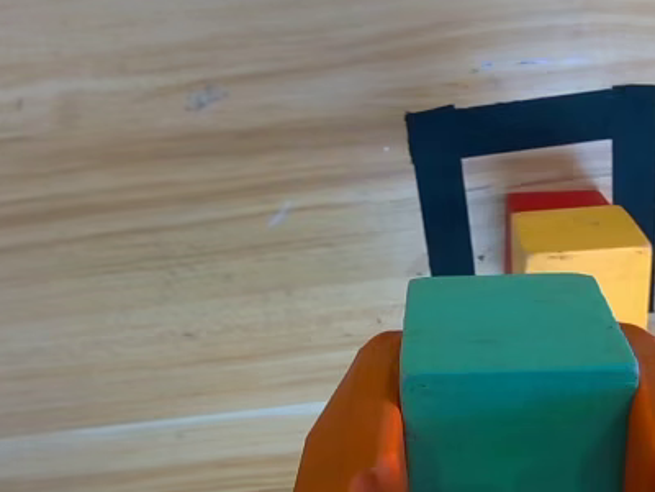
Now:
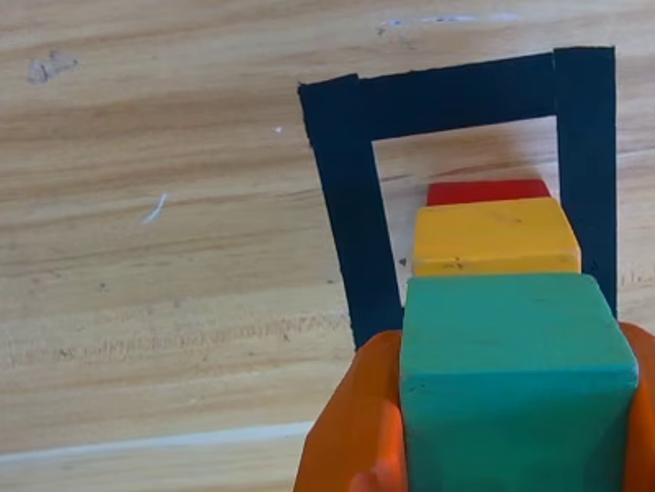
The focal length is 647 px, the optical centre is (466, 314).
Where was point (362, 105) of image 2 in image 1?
[456, 130]
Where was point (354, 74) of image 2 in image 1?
[451, 105]
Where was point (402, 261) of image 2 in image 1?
[480, 257]
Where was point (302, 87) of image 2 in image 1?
[408, 115]
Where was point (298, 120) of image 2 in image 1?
[403, 141]
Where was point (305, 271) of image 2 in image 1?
[399, 265]
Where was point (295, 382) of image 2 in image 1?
hidden
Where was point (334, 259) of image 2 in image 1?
[424, 255]
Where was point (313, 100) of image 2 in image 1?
[417, 126]
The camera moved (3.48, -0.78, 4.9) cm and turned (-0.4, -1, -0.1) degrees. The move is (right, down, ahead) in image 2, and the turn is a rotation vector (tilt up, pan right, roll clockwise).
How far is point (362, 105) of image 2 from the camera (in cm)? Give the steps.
In image 1: (456, 130)
Lens distortion: small
Without the rotation = (456, 130) rotated by (0.4, 1, 0.1) degrees = (468, 125)
Parallax in x = 468 - 362 = 106 px
Pixels from centre = 468 - 466 = 2 px
Depth = (focal length * move right - pixels from centre * move ahead) / parallax = (647 * 3.48 - 2 * 4.9) / 106 = (2251.56 - 9.8) / 106 = 2241.76 / 106 = 21.1 cm
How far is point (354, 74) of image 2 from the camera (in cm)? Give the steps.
In image 1: (451, 105)
Lens distortion: small
Without the rotation = (451, 105) rotated by (0.4, 1, 0.1) degrees = (463, 100)
Parallax in x = 463 - 354 = 109 px
Pixels from centre = 463 - 466 = -3 px
Depth = (focal length * move right - pixels from centre * move ahead) / parallax = (647 * 3.48 - (-3) * 4.9) / 109 = (2251.56 - (-14.7)) / 109 = 2266.26 / 109 = 20.8 cm
